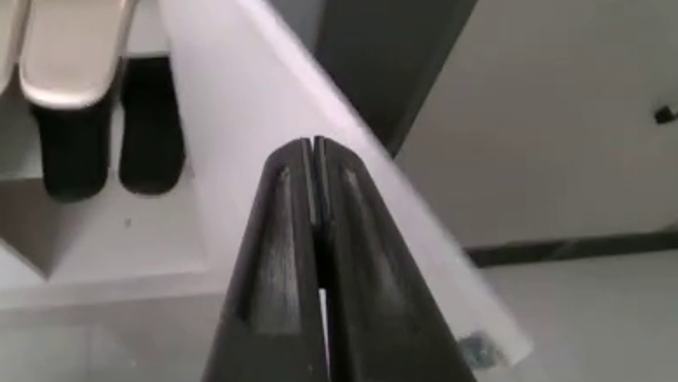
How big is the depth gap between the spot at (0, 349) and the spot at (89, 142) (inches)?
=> by 10.1 inches
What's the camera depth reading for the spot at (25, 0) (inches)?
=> The spot at (25, 0) sits about 18.3 inches away.
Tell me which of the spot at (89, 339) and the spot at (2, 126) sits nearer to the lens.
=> The spot at (2, 126) is closest.
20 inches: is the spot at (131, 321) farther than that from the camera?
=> yes
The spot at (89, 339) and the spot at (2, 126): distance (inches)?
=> Around 17.5 inches.
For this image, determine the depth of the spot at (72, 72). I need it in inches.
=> About 17.9 inches from the camera.
